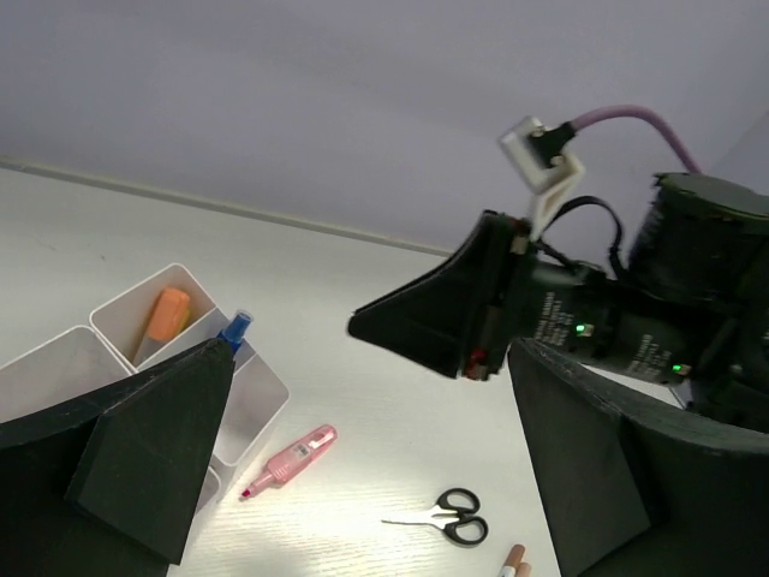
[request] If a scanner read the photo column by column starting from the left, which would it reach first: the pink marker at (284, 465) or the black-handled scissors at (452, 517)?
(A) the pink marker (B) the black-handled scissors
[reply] (A) the pink marker
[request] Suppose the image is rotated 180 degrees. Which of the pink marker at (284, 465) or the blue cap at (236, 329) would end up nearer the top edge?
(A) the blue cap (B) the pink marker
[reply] (B) the pink marker
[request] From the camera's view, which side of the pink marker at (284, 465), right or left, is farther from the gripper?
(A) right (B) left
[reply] (B) left
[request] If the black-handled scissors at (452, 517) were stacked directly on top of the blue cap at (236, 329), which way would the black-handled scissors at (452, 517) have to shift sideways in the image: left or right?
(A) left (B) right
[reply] (A) left
